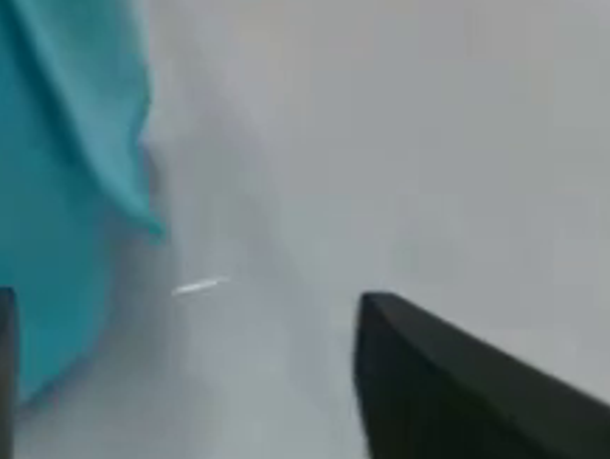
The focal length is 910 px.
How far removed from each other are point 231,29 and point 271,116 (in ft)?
0.22

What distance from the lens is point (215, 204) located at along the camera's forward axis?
0.33 m

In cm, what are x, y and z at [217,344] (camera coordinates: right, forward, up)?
(-2.7, 28.6, -3.5)

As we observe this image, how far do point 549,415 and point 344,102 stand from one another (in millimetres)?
296

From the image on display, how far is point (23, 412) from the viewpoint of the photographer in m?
0.27

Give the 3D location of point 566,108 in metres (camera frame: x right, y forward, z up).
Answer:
(0.094, 0.365, 0.045)

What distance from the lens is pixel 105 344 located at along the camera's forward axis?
0.28 metres

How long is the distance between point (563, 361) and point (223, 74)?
0.590 feet

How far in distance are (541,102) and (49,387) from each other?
0.21 metres

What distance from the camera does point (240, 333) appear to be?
28.9cm

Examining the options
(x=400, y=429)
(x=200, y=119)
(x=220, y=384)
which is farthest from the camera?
(x=200, y=119)

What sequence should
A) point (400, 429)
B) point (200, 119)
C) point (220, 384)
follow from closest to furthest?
point (400, 429) → point (220, 384) → point (200, 119)

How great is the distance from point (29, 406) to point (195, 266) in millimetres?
73

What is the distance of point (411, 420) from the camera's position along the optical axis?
95 millimetres

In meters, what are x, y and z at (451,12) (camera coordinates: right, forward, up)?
(0.061, 0.413, 0.094)

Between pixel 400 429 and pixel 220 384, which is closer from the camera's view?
pixel 400 429

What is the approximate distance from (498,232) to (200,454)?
125mm

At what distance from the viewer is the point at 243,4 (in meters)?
0.42

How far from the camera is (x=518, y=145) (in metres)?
0.35

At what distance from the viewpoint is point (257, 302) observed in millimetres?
298

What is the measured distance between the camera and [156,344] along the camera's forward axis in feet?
0.94
